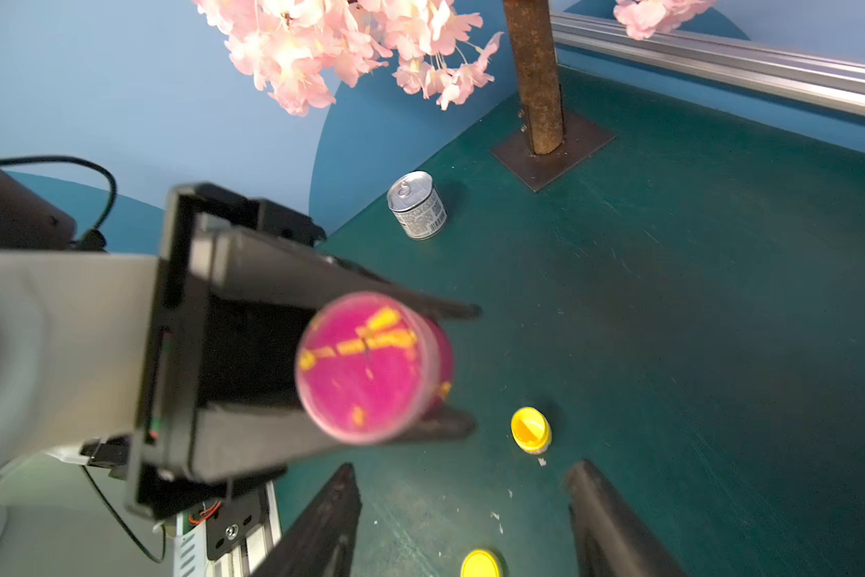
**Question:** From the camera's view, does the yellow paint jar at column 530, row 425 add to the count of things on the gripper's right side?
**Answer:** yes

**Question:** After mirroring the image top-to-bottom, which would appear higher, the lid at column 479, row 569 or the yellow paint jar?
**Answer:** the lid

